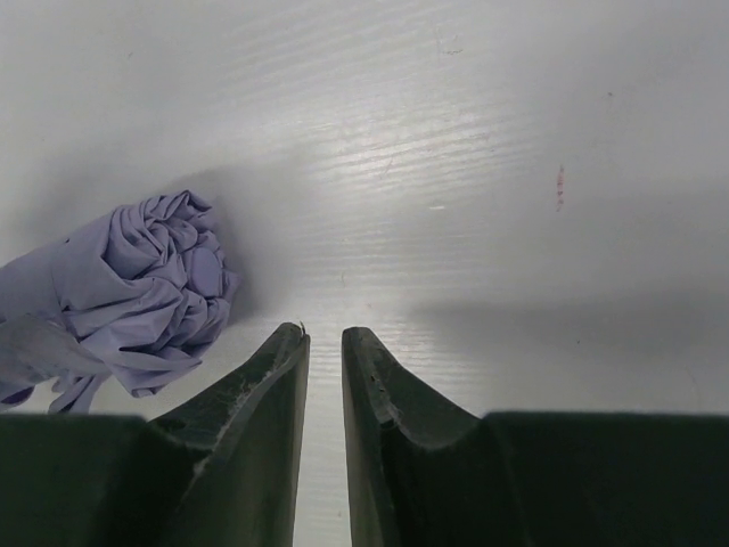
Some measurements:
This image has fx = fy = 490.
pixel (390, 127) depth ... 20.2 centimetres
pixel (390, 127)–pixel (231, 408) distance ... 15.1 centimetres
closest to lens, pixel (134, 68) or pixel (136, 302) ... pixel (136, 302)
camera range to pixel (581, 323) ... 19.5 centimetres
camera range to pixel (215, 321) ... 20.6 centimetres
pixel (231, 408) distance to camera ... 8.0 centimetres
